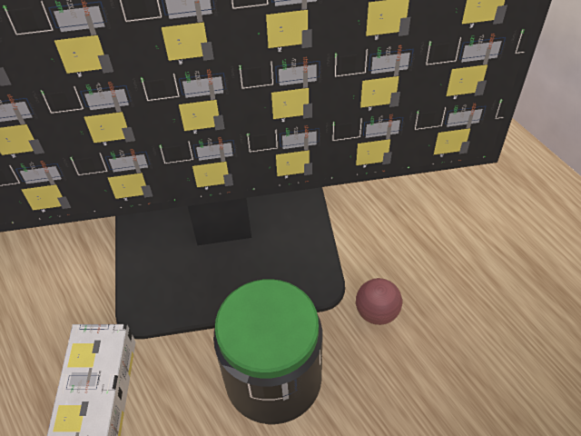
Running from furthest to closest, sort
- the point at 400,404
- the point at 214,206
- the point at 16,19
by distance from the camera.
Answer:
the point at 214,206, the point at 400,404, the point at 16,19

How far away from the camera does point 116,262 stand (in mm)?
660

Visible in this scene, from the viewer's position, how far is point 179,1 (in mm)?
432

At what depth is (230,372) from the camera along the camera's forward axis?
50.4 cm

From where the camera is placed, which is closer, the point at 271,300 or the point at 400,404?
the point at 271,300

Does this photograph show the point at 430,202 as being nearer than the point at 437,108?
No

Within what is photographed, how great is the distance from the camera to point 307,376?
513 millimetres

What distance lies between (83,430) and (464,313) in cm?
35.1

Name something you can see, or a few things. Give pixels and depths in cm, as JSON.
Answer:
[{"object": "monitor", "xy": [241, 128], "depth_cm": 53.3}]

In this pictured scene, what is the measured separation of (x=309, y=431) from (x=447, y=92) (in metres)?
0.304

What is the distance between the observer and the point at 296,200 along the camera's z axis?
0.700 m

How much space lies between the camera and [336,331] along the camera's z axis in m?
0.620

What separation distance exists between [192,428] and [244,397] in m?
0.074

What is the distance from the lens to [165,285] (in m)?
0.643

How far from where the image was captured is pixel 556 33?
0.828 meters

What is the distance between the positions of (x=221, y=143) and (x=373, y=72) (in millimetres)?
135

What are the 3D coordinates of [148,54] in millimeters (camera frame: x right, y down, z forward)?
(-98, -113, 462)

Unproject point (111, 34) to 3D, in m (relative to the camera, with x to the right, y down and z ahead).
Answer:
(-0.119, -0.122, 0.444)
